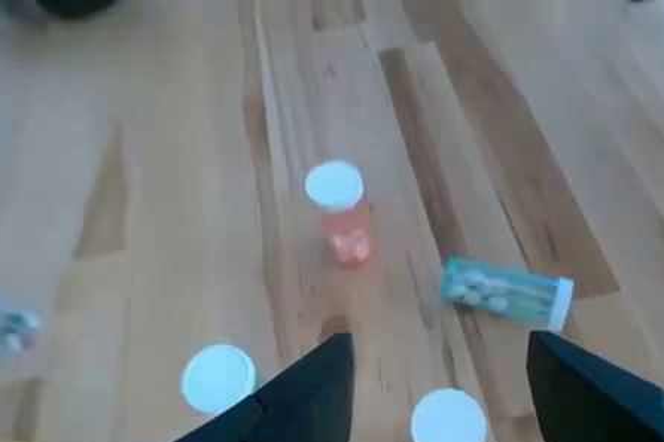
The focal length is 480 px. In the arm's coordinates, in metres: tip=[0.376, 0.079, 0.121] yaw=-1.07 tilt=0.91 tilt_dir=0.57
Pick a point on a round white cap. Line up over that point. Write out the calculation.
Round white cap: at (447, 426)
Where the gripper would land: (452, 425)
Gap right in the image ≈ -0.002 m
Gap up in the image ≈ 0.000 m
Image right, in the arm's axes = (cos(yaw), sin(yaw)) = (cos(-1.07), sin(-1.07)) = (0.480, -0.877)
Image up, in the arm's axes = (-sin(yaw), cos(yaw)) = (0.877, 0.480)
Move = gap right * image right + gap up * image up = -0.002 * (0.480, -0.877) + 0.000 * (0.877, 0.480) = (-0.001, 0.002) m
Target = tip + move = (0.376, 0.079) + (-0.001, 0.002) = (0.375, 0.081) m
Distance to move = sqrt((-0.001)^2 + 0.002^2) = 0.002 m
Lined up already (within 0.02 m)? 0.002 < 0.02, so yes
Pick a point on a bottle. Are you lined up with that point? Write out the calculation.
Bottle: at (335, 180)
Where the gripper would land: (452, 425)
Gap right in the image ≈ -0.048 m
Gap up in the image ≈ 0.112 m
Image right, in the arm's axes = (cos(yaw), sin(yaw)) = (cos(-1.07), sin(-1.07)) = (0.480, -0.877)
Image up, in the arm's axes = (-sin(yaw), cos(yaw)) = (0.877, 0.480)
Move = gap right * image right + gap up * image up = -0.048 * (0.480, -0.877) + 0.112 * (0.877, 0.480) = (0.075, 0.096) m
Target = tip + move = (0.376, 0.079) + (0.075, 0.096) = (0.451, 0.175) m
Distance to move = sqrt(0.075^2 + 0.096^2) = 0.122 m
Lined up (within 0.02 m)? 0.122 >= 0.02, so no
